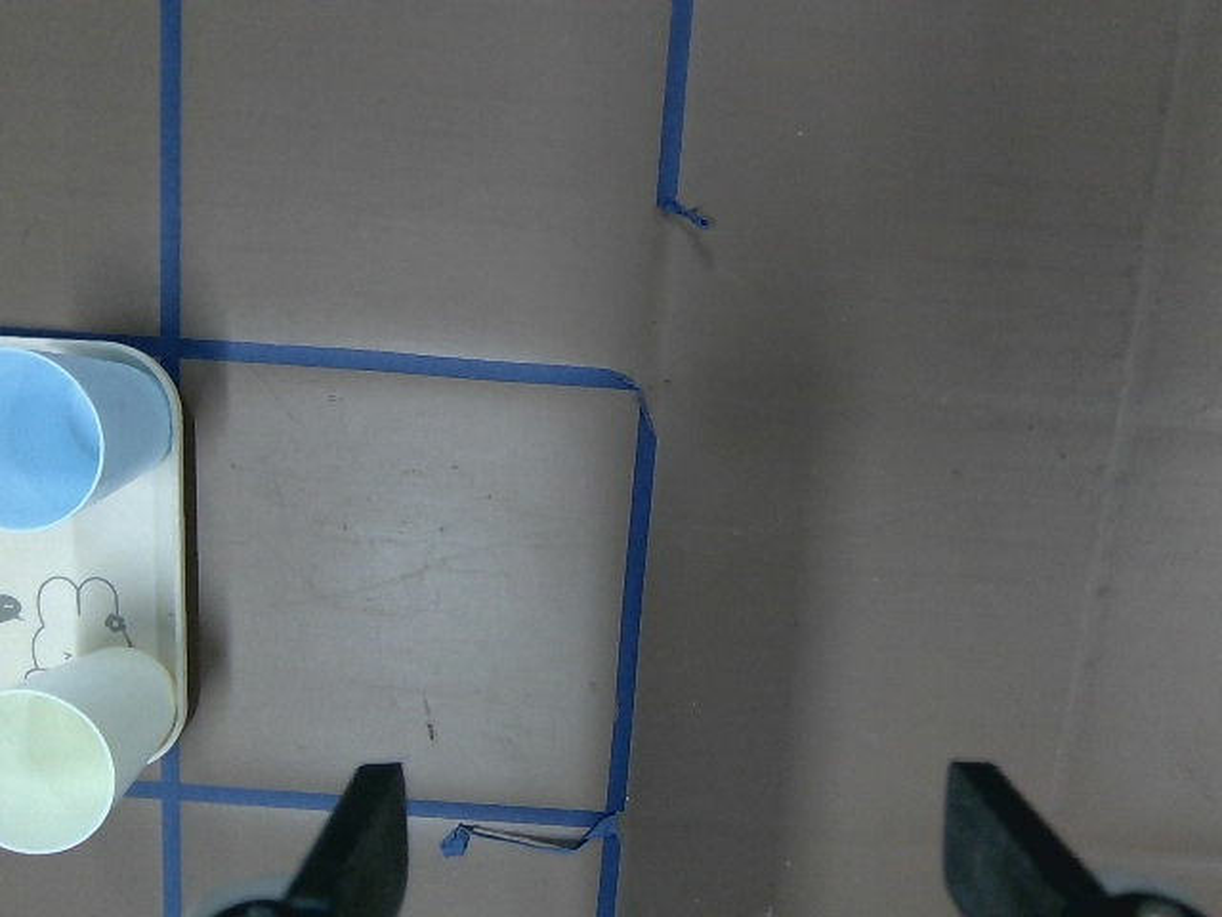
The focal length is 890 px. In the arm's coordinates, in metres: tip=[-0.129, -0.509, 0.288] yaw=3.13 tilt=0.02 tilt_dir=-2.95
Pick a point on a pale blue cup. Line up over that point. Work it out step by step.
Pale blue cup: at (58, 428)
Spot straight below the gripper: (635, 510)
Gap right in the image ~ -0.286 m
Gap up in the image ~ 0.049 m
Image right, in the arm's axes = (cos(yaw), sin(yaw)) = (cos(3.13), sin(3.13)) = (-1.000, 0.012)
Image up, in the arm's axes = (-sin(yaw), cos(yaw)) = (-0.012, -1.000)
Move = gap right * image right + gap up * image up = -0.286 * (-1.000, 0.012) + 0.049 * (-0.012, -1.000) = (0.285, -0.052) m
Target = tip + move = (-0.129, -0.509) + (0.285, -0.052) = (0.156, -0.561) m
Length of the move = sqrt(0.285**2 + (-0.052)**2) = 0.290 m
Lined up to begin with (within 0.02 m)? 0.290 >= 0.02, so no
